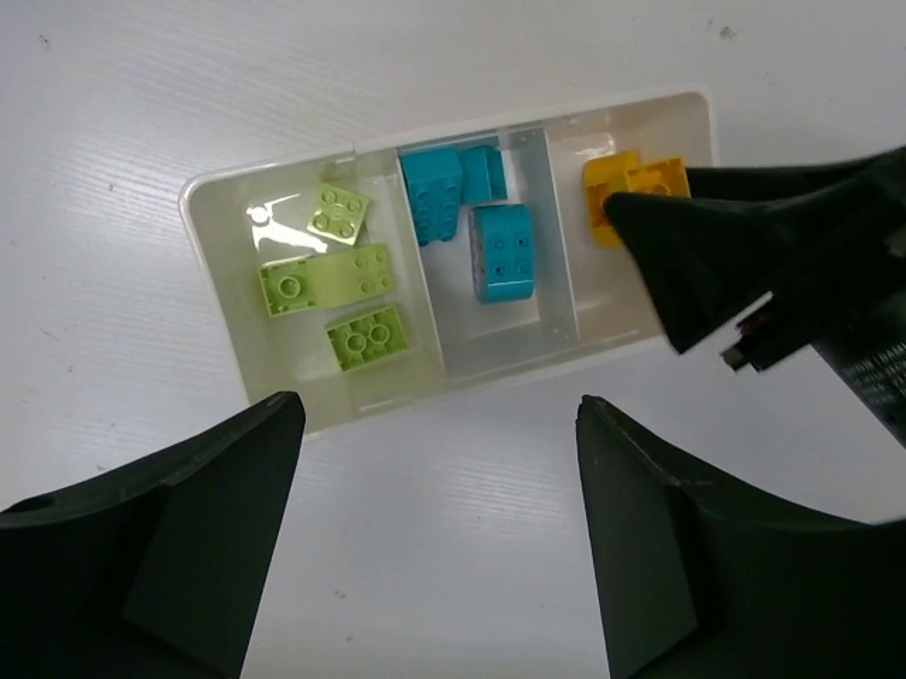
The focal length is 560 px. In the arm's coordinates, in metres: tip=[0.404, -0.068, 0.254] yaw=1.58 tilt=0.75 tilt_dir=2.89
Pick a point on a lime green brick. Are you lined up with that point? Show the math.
Lime green brick: pixel (365, 338)
Where the gripper would land, going straight down: (365, 315)
Offset right in the picture ≈ -0.001 m
Offset up in the picture ≈ -0.014 m
Picture right, in the arm's axes = (cos(yaw), sin(yaw)) = (cos(1.58), sin(1.58)) = (-0.009, 1.000)
Picture up, in the arm's axes = (-sin(yaw), cos(yaw)) = (-1.000, -0.009)
Move = offset right · picture right + offset up · picture up = -0.001 · (-0.009, 1.000) + (-0.014) · (-1.000, -0.009) = (0.014, -0.001) m
Goal = tip + move = (0.404, -0.068) + (0.014, -0.001) = (0.418, -0.069) m
Length of the move = √(0.014² + (-0.001)²) = 0.014 m
Lined up (within 0.02 m)? 0.014 < 0.02, so yes
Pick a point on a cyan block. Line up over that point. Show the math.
Cyan block: pixel (501, 234)
Where the gripper would land, going straight down: (365, 315)
Offset right in the picture ≈ 0.081 m
Offset up in the picture ≈ 0.053 m
Picture right, in the arm's axes = (cos(yaw), sin(yaw)) = (cos(1.58), sin(1.58)) = (-0.009, 1.000)
Picture up, in the arm's axes = (-sin(yaw), cos(yaw)) = (-1.000, -0.009)
Move = offset right · picture right + offset up · picture up = 0.081 · (-0.009, 1.000) + 0.053 · (-1.000, -0.009) = (-0.054, 0.081) m
Goal = tip + move = (0.404, -0.068) + (-0.054, 0.081) = (0.350, 0.013) m
Length of the move = √((-0.054)² + 0.081²) = 0.097 m
Lined up before moving (within 0.02 m)? 0.097 ≥ 0.02, so no
